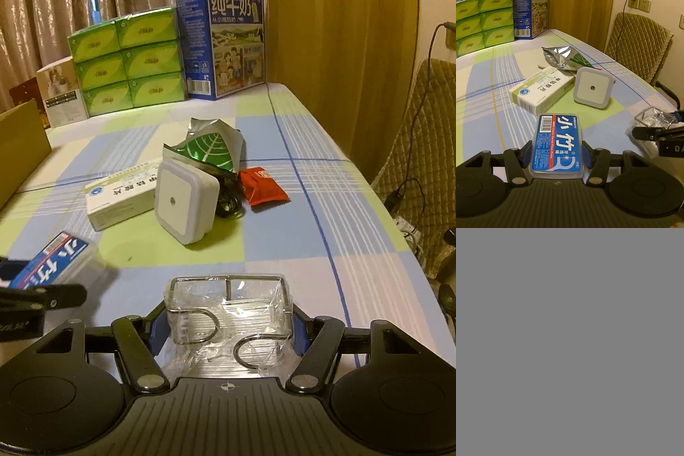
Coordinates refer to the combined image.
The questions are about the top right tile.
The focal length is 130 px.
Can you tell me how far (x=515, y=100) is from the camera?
0.213m

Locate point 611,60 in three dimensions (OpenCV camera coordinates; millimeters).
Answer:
(144, -178, 400)

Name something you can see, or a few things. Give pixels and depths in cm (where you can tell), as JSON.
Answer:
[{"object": "hook rack", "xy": [655, 119]}, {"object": "checked tablecloth", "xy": [481, 105], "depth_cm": 20.8}, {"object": "blue dental floss pick box", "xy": [558, 145], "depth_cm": 12.9}]

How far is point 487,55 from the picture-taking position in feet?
1.165

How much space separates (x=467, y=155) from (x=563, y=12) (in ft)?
2.597

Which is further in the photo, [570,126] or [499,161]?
[570,126]

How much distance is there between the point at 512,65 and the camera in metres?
0.314

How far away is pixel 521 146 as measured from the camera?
0.167m

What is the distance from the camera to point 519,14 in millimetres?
386

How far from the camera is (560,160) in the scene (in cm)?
11.6

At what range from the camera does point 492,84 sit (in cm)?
25.2

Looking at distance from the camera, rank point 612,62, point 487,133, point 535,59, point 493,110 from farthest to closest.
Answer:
point 612,62 > point 535,59 > point 493,110 > point 487,133

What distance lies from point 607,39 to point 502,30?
2.547 ft

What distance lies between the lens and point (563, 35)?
0.544m

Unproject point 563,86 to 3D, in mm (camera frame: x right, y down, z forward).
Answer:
(-11, -50, 235)

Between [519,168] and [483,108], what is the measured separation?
19.1 cm

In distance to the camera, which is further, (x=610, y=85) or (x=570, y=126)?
(x=610, y=85)

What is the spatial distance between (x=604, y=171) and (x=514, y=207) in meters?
0.053
